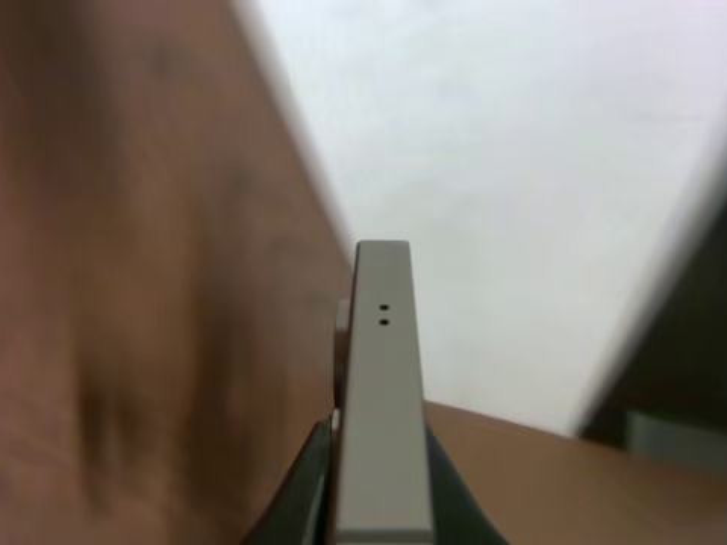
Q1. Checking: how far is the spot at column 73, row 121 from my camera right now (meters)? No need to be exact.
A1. Estimated at 0.26 meters.

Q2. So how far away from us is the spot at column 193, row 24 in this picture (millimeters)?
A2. 320 millimeters.

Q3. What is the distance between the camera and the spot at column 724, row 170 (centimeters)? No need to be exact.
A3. Roughly 36 centimeters from the viewpoint.

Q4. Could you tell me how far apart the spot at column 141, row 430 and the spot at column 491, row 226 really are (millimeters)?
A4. Best guess: 370 millimeters.

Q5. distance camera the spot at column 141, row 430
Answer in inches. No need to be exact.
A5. Estimated at 14 inches.

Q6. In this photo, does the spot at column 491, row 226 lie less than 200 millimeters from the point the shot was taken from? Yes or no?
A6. no

